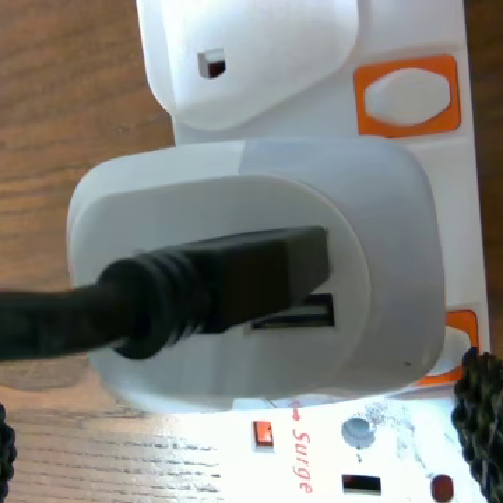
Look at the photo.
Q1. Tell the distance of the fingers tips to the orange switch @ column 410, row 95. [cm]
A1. around 7.7 centimetres

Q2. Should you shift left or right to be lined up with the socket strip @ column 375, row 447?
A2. right

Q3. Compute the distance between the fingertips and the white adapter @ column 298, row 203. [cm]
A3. around 5.1 centimetres

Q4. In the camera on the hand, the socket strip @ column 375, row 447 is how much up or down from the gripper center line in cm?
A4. down: 1.2 centimetres

